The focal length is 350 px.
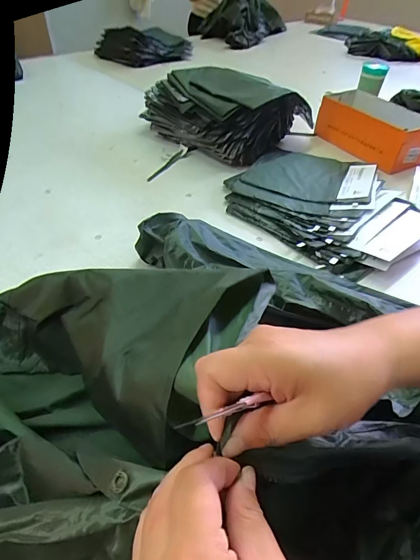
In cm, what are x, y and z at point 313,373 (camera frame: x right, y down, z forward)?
(5.7, 5.1, 19.1)

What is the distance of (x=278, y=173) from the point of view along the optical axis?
2.833 feet

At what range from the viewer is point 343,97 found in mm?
1162

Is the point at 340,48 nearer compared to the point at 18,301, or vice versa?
the point at 18,301

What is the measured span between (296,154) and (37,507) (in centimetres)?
97.5

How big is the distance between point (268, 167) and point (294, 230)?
240mm

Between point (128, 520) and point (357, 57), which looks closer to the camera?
point (128, 520)

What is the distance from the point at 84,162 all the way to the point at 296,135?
65.1 centimetres

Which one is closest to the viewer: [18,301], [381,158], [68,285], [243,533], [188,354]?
[243,533]

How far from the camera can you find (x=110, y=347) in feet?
1.090

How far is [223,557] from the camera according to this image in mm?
142

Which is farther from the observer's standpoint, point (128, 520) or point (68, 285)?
point (68, 285)

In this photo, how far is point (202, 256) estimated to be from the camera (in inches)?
24.11

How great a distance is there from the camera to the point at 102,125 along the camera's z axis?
139.8 cm

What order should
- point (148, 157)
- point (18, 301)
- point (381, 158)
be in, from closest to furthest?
point (18, 301)
point (148, 157)
point (381, 158)

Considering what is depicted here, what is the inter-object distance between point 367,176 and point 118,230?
651mm

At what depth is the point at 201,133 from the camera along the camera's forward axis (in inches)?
35.33

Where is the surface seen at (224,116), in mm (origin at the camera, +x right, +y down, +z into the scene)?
(35, -397, 850)

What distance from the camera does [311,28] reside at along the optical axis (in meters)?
2.336

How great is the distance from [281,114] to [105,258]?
611 millimetres

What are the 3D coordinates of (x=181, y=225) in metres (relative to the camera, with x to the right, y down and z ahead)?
(-0.050, -0.094, 0.612)

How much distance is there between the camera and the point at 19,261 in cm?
65.9

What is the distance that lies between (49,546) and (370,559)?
0.264 meters
